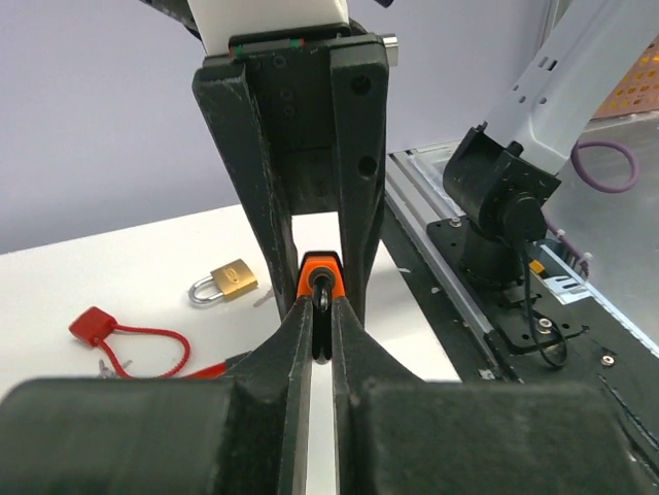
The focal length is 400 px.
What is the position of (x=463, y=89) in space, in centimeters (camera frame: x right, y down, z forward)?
(21.0, -26.0, 63.2)

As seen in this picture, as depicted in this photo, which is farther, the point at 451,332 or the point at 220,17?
the point at 451,332

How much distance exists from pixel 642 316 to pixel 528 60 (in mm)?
446

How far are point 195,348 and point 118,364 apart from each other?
72 mm

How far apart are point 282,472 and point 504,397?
0.045 meters

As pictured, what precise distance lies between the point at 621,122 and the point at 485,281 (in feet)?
1.661

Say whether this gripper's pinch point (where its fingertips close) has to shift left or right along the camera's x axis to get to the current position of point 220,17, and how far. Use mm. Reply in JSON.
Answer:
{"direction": "left", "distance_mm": 38}

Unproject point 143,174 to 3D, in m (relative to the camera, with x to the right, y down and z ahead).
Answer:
(-0.281, -0.116, 0.594)

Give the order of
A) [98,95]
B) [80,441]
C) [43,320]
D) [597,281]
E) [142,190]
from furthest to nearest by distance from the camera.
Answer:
[142,190]
[98,95]
[43,320]
[597,281]
[80,441]

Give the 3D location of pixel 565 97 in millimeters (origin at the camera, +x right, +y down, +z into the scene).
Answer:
(171, -113, 289)

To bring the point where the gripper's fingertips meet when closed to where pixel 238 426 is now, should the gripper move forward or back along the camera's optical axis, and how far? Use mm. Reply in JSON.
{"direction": "back", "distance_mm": 109}

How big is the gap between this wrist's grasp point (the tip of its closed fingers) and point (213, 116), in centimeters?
8.4

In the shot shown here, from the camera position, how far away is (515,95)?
1.057ft

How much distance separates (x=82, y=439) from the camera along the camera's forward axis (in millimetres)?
31

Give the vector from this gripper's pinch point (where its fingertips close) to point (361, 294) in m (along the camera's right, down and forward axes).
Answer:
(0.017, 0.000, 0.032)

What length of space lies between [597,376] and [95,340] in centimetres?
46.6

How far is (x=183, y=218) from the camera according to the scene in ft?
1.907

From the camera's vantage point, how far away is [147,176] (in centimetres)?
59.7

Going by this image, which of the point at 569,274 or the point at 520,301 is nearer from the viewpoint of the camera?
the point at 520,301

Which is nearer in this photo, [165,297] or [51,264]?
[165,297]

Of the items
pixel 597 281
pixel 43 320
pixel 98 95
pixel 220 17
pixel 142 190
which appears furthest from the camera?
pixel 142 190

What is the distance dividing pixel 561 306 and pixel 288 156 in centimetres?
31.8

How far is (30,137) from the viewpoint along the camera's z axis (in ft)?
1.742

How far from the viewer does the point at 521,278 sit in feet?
1.315

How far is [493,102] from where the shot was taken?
0.657 metres

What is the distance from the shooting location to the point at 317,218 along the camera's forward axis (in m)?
0.545

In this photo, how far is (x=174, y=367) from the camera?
1.239ft
